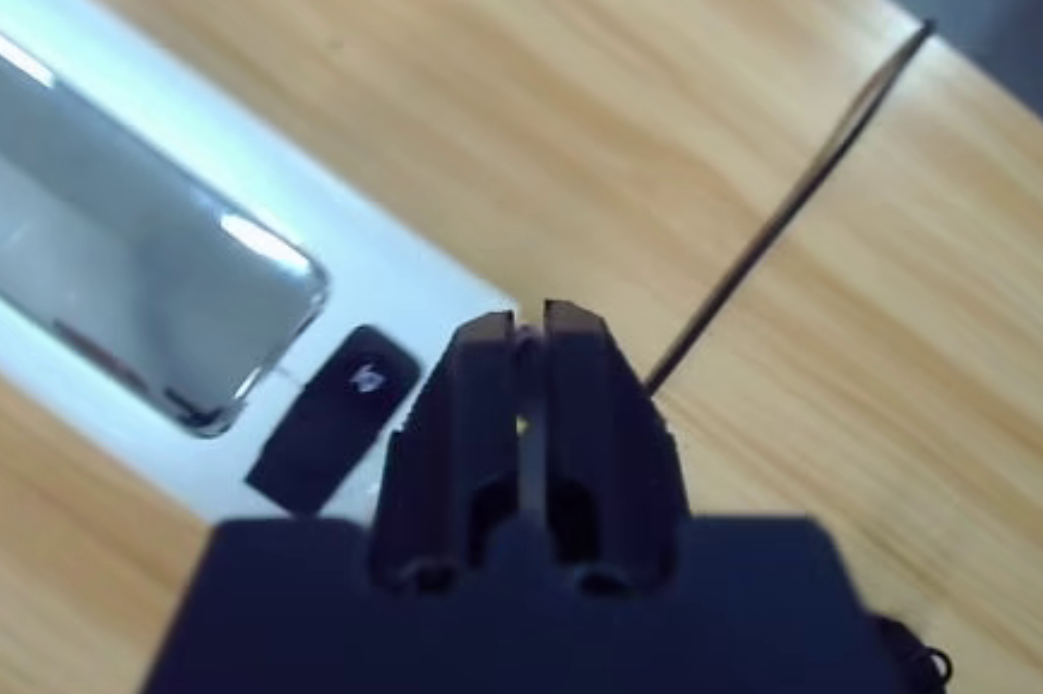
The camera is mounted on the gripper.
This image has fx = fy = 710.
Question: how far away is the black button located at (366, 378) from the camera in this shot
Use mm. No need to be exact. Leave out the unit.
Answer: 170

Question: For my lab report, what is the width of the black button located at (366, 378)? Use mm. No need to be exact. Leave out the unit.
Answer: 20

Question: Estimate the actual length of the black button located at (366, 378). Use mm. No need to be exact. Leave out the unit.
Answer: 46

